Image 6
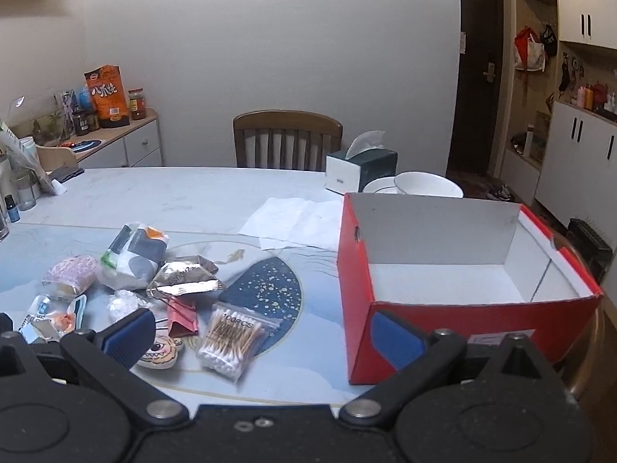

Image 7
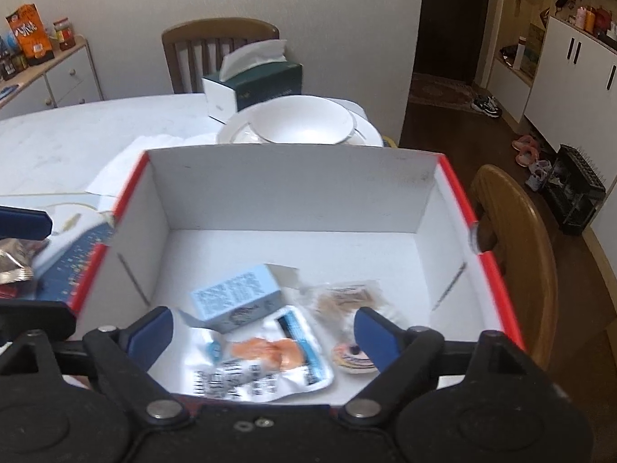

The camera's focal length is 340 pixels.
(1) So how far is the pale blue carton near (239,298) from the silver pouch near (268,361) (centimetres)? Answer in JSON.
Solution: {"answer_cm": 5.7}
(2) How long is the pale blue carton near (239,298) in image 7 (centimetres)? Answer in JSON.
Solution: {"answer_cm": 8.7}
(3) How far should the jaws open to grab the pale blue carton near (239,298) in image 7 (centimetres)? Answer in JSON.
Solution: {"answer_cm": 4.3}
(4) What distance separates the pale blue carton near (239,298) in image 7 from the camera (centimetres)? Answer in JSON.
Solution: {"answer_cm": 27.4}
